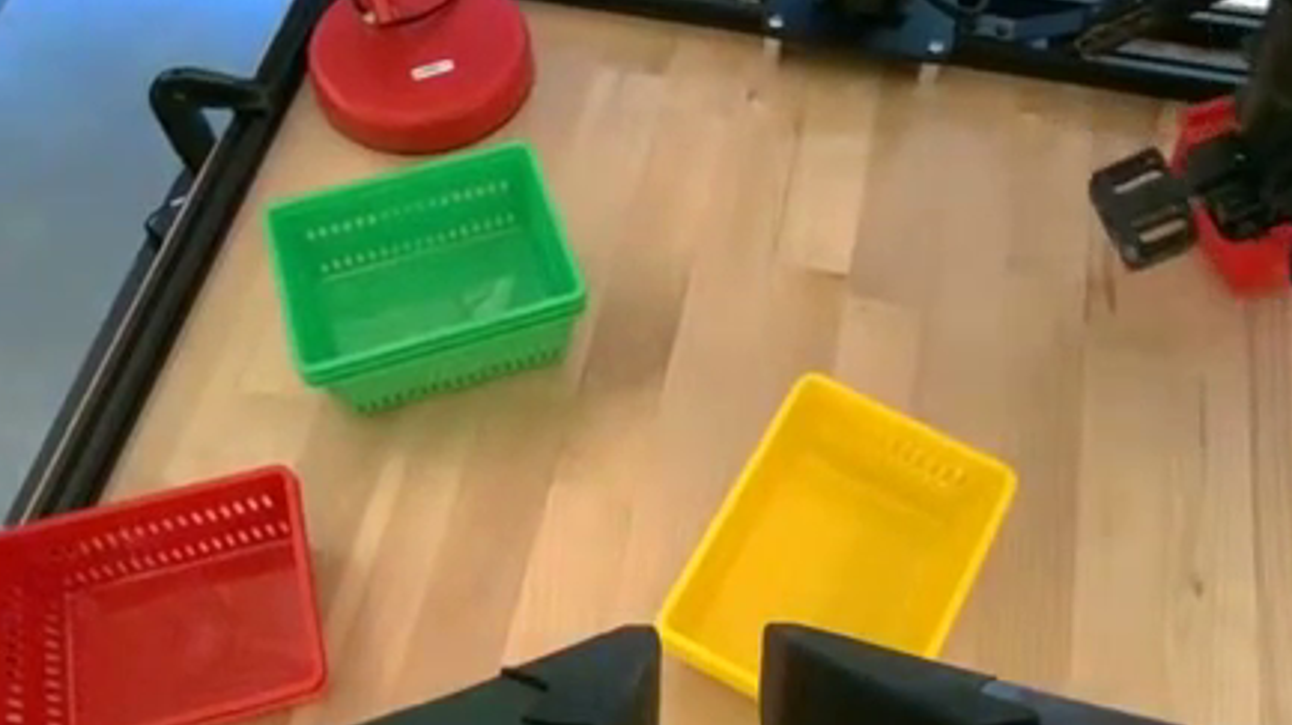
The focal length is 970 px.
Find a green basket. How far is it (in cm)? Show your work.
Location: (431, 287)
Opposite edges: (398, 173), (457, 386)
Span in the image = √((457 − 398)² + (386 − 173)²) = 221 px
Actual span ≈ 12.5 cm
Depth = focal length × actual span / span in the image = 970 × 12.5 / 221 = 54.9 cm
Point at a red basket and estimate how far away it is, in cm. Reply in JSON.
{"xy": [147, 634], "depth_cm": 49.9}
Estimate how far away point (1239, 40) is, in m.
0.67
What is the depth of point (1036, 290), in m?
0.60
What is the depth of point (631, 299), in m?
0.59
